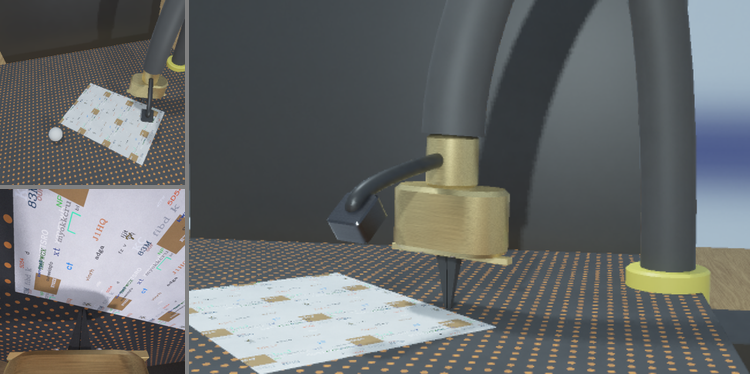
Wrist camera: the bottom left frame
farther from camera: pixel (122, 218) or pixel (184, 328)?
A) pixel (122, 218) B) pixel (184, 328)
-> B) pixel (184, 328)
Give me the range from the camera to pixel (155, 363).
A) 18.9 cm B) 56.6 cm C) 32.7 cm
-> C) 32.7 cm
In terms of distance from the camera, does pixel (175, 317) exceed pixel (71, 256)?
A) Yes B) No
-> A) Yes
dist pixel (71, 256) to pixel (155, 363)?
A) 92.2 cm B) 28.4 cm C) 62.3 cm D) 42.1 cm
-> D) 42.1 cm
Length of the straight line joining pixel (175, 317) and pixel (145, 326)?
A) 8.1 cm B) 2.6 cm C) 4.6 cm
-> C) 4.6 cm
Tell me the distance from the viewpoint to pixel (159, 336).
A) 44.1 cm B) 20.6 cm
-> B) 20.6 cm
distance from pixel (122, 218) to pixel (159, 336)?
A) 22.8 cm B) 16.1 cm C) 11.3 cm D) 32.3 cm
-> A) 22.8 cm
